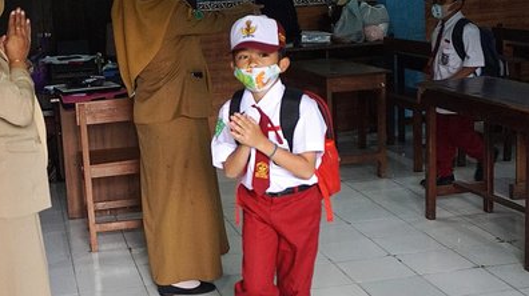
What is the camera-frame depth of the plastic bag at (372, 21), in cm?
697.7
